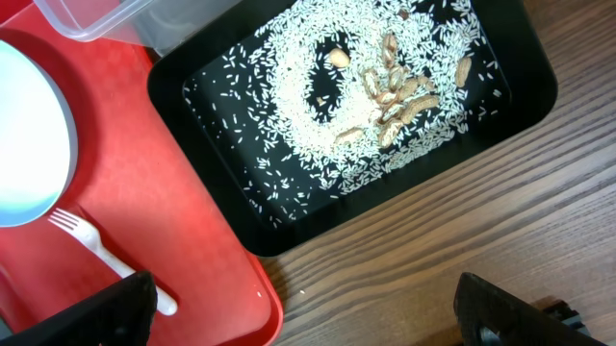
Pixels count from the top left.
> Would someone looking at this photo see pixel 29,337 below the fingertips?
yes
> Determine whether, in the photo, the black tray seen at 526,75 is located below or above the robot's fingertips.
above
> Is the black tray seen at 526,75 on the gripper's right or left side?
right
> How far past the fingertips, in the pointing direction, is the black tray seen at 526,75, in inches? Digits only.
6.9
